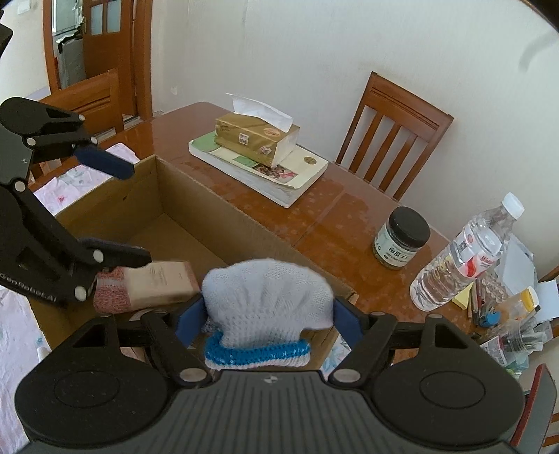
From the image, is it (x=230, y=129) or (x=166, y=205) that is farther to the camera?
(x=230, y=129)

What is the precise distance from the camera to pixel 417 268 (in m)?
0.399

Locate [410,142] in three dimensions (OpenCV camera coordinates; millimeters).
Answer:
(578, -401, 907)

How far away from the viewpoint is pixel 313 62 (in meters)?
0.991

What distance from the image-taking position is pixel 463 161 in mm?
828

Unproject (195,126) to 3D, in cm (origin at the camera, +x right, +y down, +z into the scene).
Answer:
(-17.5, -26.2, 54.7)

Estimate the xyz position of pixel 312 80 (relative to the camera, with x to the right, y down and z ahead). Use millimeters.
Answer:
(197, -752, 1057)

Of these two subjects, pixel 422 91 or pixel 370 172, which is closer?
pixel 422 91

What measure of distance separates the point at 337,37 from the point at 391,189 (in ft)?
2.410

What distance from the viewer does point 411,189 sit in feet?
3.477

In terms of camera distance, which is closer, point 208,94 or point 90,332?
point 90,332

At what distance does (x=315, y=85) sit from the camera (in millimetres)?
1063

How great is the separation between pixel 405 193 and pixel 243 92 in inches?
40.77

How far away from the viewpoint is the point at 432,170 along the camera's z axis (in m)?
0.948

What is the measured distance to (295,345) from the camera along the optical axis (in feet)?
0.391

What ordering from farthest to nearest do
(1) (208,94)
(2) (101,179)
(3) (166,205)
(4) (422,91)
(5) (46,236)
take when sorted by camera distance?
(1) (208,94), (4) (422,91), (2) (101,179), (3) (166,205), (5) (46,236)

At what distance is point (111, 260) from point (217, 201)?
0.149 m

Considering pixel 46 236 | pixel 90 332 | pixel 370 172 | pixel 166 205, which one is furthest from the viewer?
pixel 370 172

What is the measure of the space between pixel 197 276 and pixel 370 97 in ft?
3.299

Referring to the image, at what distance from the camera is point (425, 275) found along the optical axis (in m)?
0.332

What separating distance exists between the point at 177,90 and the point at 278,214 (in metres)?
1.761

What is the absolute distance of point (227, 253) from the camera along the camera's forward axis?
0.317m

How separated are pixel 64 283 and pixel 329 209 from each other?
41.2 cm
